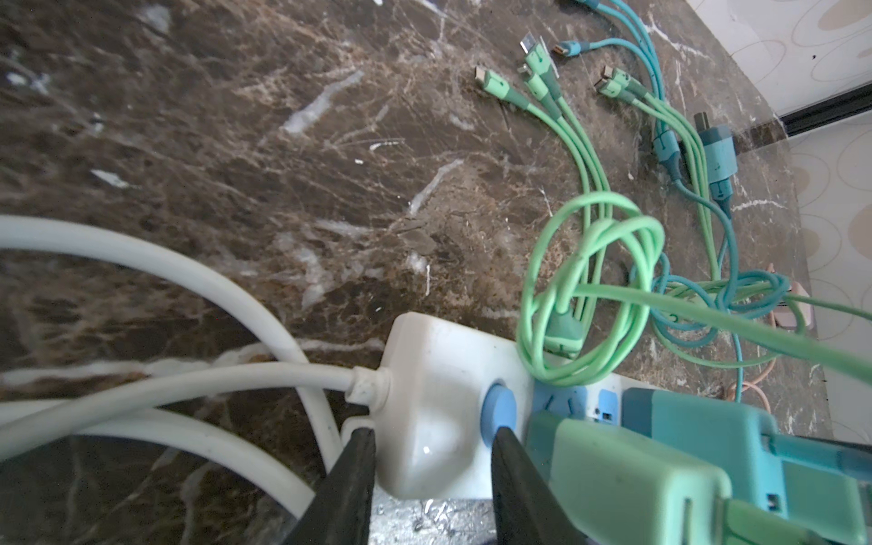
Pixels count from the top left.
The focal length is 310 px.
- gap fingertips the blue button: 3 cm
